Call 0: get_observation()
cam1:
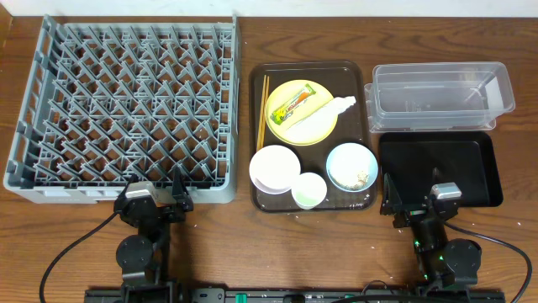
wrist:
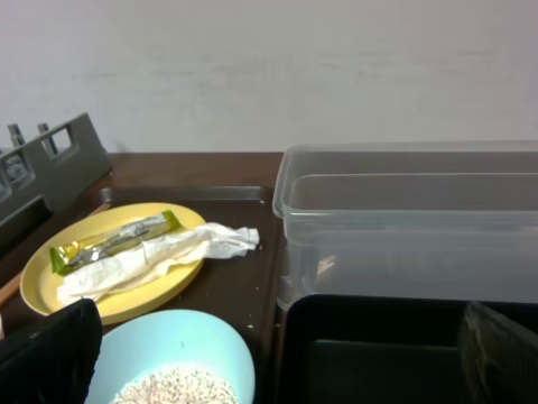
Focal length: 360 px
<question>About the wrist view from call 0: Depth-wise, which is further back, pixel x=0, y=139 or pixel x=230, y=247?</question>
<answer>pixel x=0, y=139</answer>
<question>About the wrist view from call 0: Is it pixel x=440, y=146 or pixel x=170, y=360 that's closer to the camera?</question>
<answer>pixel x=170, y=360</answer>
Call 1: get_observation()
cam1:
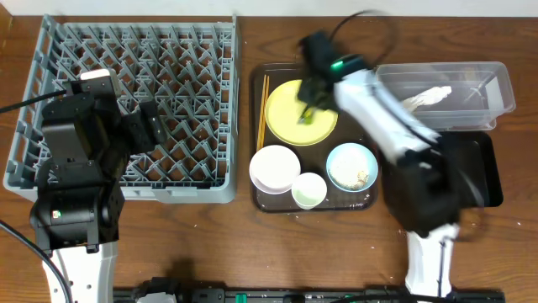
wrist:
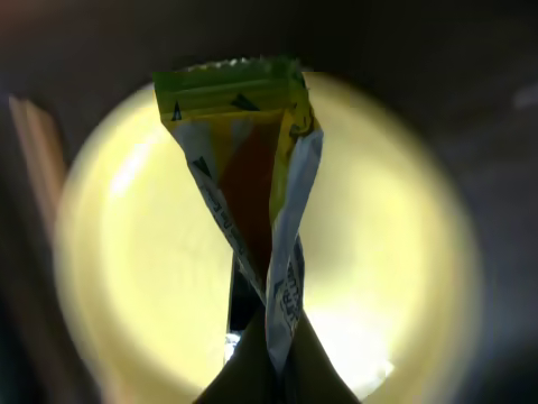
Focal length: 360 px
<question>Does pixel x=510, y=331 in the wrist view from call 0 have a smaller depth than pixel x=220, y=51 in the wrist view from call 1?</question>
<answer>yes</answer>
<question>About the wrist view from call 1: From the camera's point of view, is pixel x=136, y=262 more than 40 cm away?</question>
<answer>no</answer>
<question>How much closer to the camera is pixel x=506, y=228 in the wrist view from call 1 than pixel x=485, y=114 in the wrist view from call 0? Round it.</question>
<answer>39 cm</answer>
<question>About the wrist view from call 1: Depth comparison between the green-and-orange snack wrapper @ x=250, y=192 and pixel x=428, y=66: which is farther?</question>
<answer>pixel x=428, y=66</answer>
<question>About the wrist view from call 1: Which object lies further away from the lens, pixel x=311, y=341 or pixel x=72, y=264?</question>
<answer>pixel x=72, y=264</answer>
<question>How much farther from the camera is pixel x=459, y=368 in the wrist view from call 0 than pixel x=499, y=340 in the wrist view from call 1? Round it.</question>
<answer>10 cm</answer>
